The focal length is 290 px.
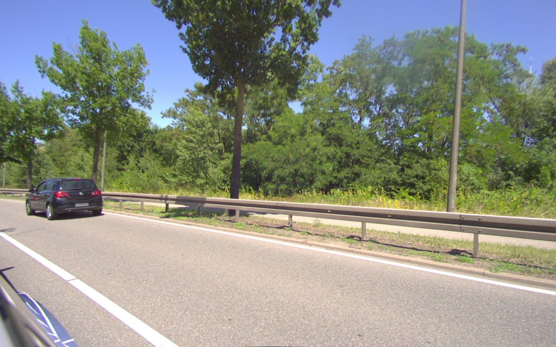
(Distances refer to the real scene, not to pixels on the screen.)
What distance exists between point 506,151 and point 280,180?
15.4 meters

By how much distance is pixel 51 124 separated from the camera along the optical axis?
79.4ft

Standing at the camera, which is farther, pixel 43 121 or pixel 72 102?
pixel 43 121

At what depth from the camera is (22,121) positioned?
23.0 metres

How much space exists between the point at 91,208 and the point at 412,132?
1744 centimetres

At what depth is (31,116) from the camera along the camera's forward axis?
905 inches

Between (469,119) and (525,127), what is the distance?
8.40m

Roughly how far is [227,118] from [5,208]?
73.0 feet

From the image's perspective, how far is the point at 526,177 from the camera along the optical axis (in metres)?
16.9

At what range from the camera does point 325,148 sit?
19546 millimetres

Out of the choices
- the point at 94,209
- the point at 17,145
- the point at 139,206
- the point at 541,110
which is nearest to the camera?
the point at 94,209

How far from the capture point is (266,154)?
20461mm

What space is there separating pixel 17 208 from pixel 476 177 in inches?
981

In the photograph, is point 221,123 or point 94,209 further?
point 221,123

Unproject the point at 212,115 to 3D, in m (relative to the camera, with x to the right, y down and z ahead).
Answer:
(-6.06, -5.42, 28.36)

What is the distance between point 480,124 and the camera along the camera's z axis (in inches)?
658

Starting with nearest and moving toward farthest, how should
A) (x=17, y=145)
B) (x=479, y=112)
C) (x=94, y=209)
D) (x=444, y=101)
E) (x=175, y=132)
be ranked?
(x=94, y=209) < (x=479, y=112) < (x=444, y=101) < (x=17, y=145) < (x=175, y=132)

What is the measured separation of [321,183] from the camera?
18.2 meters

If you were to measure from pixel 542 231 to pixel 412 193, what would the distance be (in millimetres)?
14129

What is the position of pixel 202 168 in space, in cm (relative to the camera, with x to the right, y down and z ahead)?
(-628, -38, 2537)

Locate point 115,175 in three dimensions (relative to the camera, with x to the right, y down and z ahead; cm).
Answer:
(-1933, 31, 3537)

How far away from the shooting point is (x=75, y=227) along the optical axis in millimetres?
8765

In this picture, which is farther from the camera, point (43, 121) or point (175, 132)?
point (175, 132)
